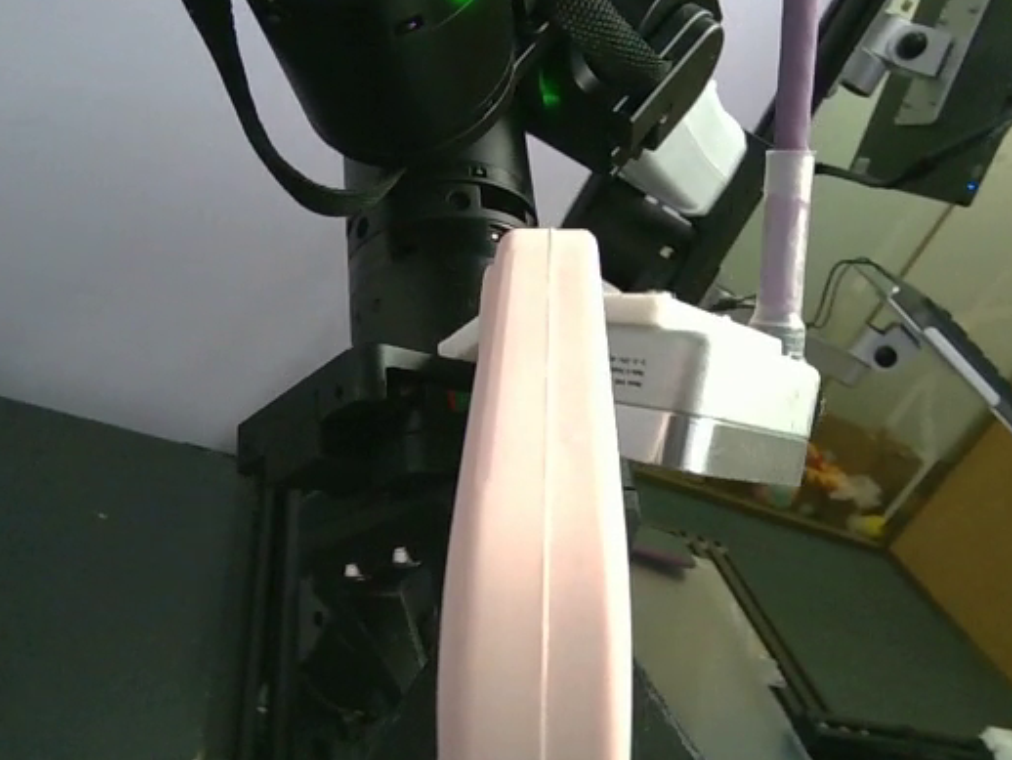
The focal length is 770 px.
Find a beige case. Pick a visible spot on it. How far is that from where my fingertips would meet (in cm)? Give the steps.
Where the fingertips would meet: pixel (533, 678), depth ≈ 9.6 cm
Beige case: pixel (536, 661), depth ≈ 6.0 cm
Ahead = object depth - fingertip depth = 6.0 - 9.6 = -3.6 cm
Right of the fingertips ≈ 0.0 cm
Down from the fingertips ≈ -1.4 cm
Distance = sqrt(ahead^2 + right^2 + down^2) = sqrt((-3.6)^2 + 0.0^2 + (-1.4)^2) = 3.9 cm
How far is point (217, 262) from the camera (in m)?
0.669
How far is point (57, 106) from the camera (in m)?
0.581
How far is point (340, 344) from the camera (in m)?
0.732
